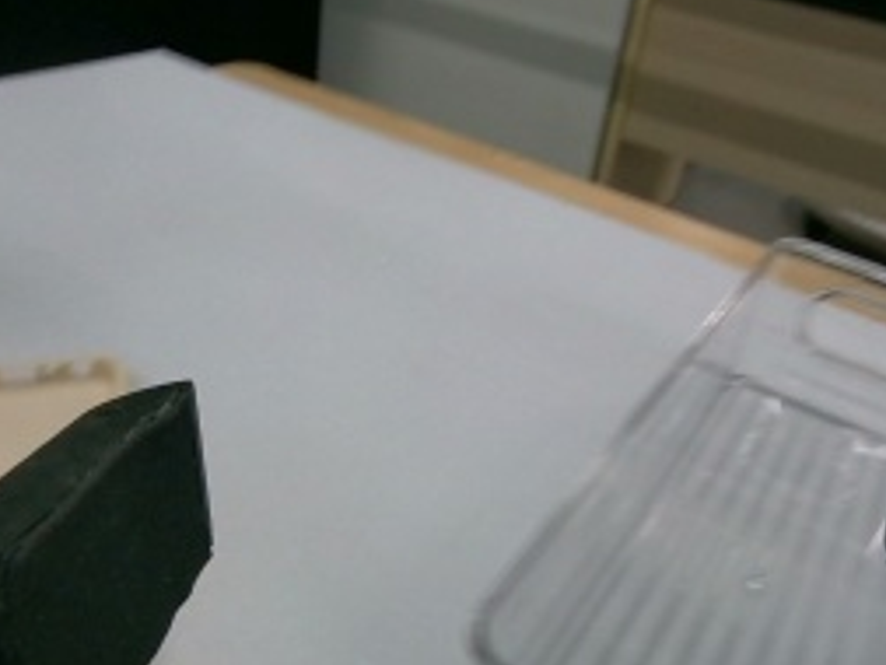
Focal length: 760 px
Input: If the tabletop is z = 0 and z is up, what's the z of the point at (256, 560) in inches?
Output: 0.0 in
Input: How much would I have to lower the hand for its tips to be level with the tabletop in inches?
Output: 5.2 in
